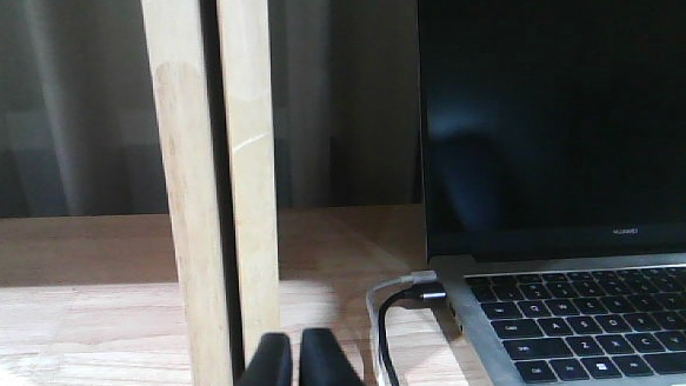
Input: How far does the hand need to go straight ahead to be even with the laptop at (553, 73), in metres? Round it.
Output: 0.35 metres.
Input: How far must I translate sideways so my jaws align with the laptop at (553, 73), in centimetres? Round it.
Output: Right: 20 centimetres.
